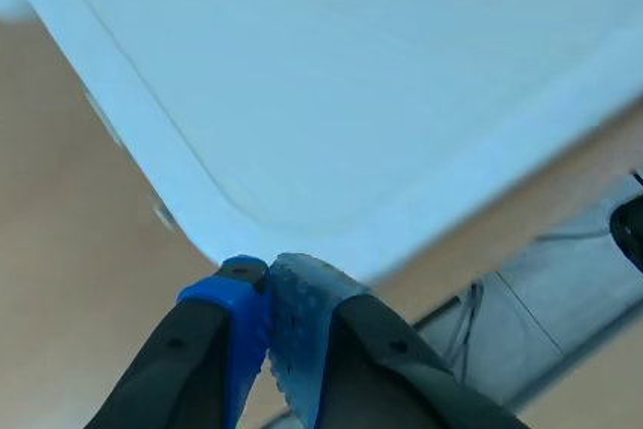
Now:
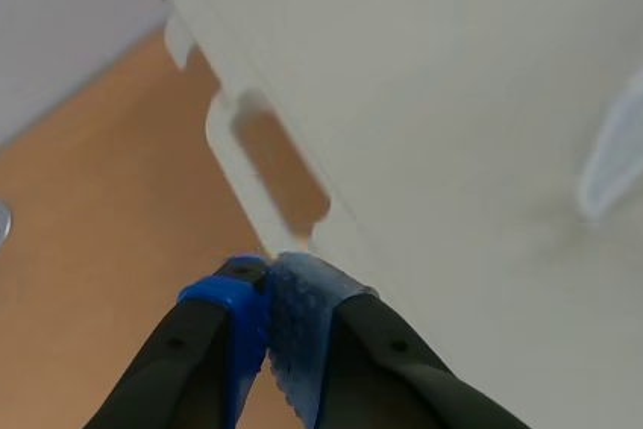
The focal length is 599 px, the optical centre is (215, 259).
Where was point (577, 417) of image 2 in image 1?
[256, 100]
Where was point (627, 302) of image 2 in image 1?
out of view
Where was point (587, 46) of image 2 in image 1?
out of view
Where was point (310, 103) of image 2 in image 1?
out of view
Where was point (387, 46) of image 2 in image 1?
out of view
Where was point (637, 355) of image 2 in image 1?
[313, 27]
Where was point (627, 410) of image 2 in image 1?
[302, 84]
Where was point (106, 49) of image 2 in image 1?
out of view
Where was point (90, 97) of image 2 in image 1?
out of view
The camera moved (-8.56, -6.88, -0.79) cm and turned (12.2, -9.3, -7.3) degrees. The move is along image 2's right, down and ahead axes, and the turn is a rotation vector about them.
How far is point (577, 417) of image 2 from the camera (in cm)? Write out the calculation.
In image 1: (256, 100)
Lens distortion: small
With the camera's turn undone = (256, 100) rotated by (-12.2, 9.3, 7.3) degrees = (365, 241)
Shift in x = 365 − 577 = -212 px
Pixels from centre = 365 − 215 = 150 px
Depth = (focal length × move right − pixels from centre × move ahead) ÷ shift = (599 × (-8.56) − 150 × (-0.79)) ÷ (-212) = (-5127.44 − (-118.5)) ÷ (-212) = -5008.94 ÷ (-212) = 23.6 cm
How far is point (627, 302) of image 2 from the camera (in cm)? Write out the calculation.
In image 1: out of view, so can't triangulate
Depth ≈ 23.9 cm
